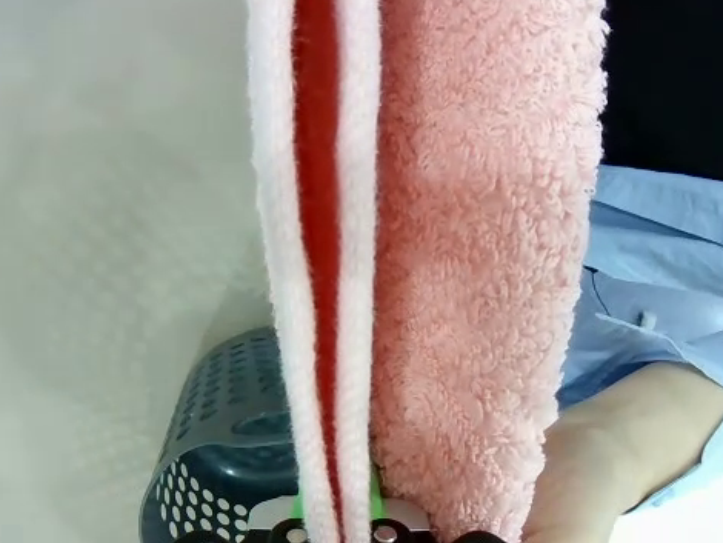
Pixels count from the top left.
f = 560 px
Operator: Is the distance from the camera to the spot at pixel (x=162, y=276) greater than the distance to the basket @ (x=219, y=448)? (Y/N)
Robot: Y
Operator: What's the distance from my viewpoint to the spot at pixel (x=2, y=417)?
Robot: Close to 478 mm.
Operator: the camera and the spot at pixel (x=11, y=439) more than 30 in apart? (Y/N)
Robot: N
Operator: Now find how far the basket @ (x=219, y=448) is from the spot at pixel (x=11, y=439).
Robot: Approximately 344 mm.
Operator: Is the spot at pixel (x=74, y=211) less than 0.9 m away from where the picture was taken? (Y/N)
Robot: Y
